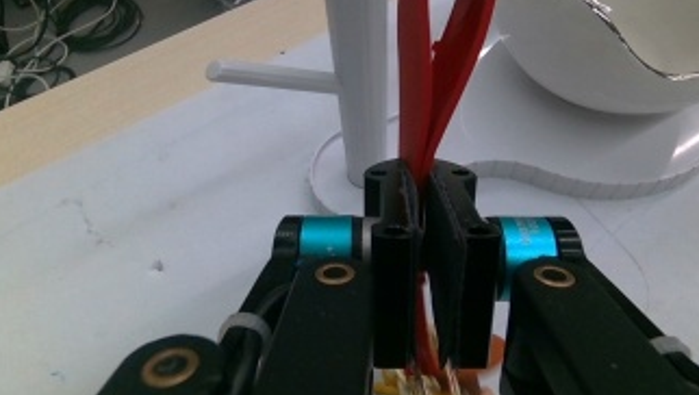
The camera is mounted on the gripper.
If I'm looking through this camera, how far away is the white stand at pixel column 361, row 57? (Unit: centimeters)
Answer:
15.7 cm.
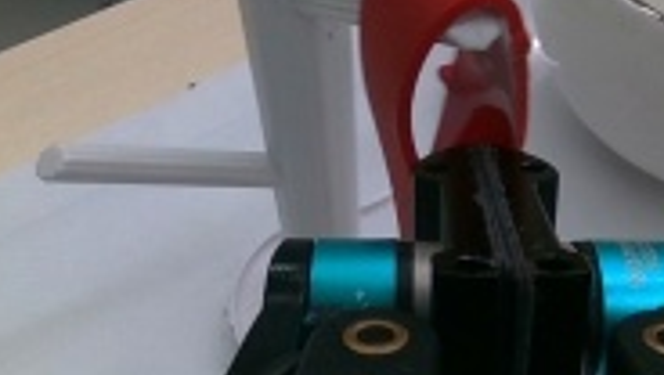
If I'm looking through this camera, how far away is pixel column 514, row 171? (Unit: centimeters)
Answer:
10.5 cm.
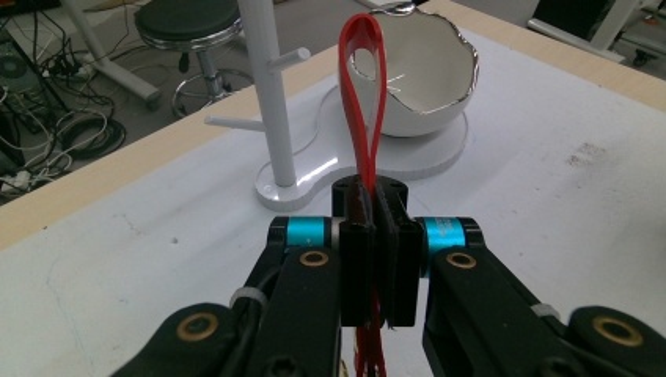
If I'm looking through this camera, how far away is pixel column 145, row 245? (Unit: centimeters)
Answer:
29.4 cm.
